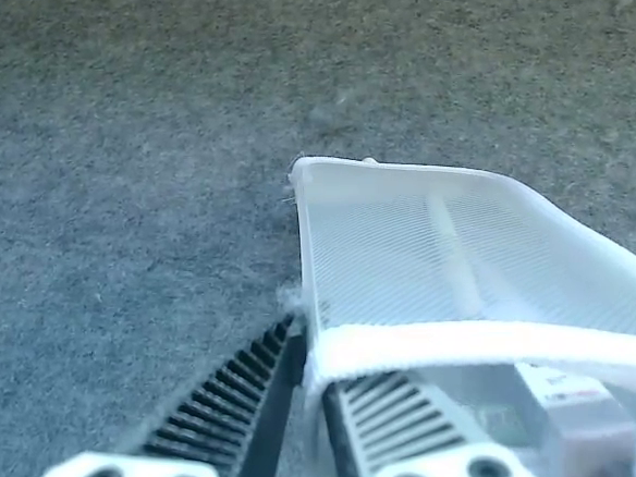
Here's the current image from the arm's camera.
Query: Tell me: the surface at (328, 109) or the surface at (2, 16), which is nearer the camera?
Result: The surface at (328, 109).
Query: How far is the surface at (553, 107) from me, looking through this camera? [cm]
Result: 33.6cm.
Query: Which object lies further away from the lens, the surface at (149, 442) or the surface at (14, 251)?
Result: The surface at (14, 251).
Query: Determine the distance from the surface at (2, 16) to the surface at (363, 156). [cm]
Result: 33.5cm.
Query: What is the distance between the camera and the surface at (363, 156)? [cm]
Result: 32.8cm.
